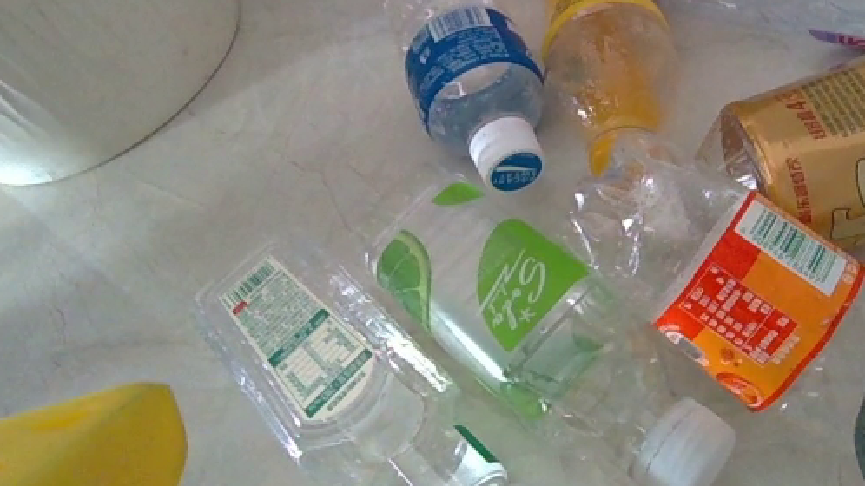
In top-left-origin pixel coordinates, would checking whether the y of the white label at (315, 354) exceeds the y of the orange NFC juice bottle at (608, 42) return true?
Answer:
yes
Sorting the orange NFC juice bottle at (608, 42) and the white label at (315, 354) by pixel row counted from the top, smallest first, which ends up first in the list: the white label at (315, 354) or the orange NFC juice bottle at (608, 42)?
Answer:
the orange NFC juice bottle
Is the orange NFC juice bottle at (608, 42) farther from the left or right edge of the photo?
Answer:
left
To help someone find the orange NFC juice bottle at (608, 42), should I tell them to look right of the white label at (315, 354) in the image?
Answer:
yes
